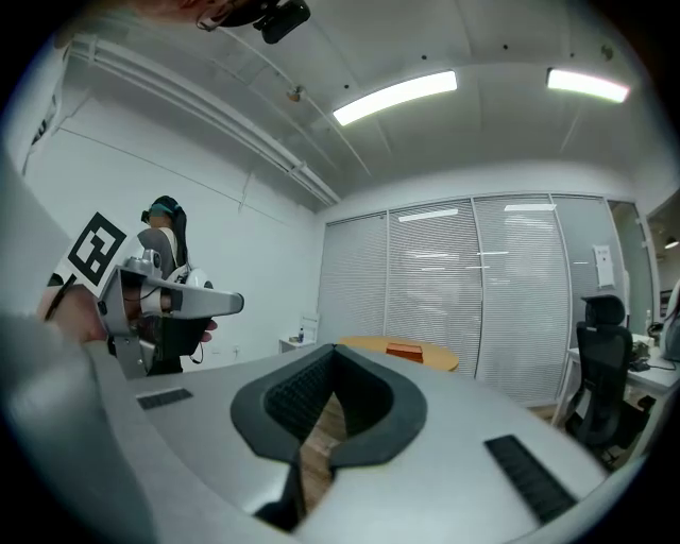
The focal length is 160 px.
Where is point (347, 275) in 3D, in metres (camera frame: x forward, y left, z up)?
(2.351, -0.125, -0.104)

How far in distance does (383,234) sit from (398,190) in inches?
28.01

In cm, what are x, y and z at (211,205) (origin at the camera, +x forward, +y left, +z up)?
(152.0, 148.9, 73.8)

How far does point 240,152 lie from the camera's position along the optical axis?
1749 millimetres

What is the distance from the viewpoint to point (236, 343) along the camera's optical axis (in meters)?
1.67

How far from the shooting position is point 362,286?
2.19 metres

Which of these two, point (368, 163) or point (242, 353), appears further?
point (368, 163)

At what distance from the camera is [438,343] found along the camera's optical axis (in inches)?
60.17

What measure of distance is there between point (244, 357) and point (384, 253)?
2.29m

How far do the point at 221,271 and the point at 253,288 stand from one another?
45.9 cm

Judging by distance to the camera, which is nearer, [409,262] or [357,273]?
[409,262]

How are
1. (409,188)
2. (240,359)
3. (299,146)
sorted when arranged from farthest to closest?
(299,146) > (409,188) > (240,359)

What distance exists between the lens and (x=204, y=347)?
136.2 centimetres

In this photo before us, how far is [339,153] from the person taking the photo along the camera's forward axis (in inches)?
101.04

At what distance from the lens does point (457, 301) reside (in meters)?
1.51

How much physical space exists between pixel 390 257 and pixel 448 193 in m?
1.16

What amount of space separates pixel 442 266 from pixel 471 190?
107.4 cm

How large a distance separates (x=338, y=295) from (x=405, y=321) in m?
1.01

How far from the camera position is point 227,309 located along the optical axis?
14.7cm

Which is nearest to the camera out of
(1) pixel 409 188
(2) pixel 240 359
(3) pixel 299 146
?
(2) pixel 240 359

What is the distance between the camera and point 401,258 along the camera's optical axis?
77.29 inches

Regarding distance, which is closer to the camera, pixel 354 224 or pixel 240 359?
pixel 240 359

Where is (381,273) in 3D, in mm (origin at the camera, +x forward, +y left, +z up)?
(2077, -561, -66)
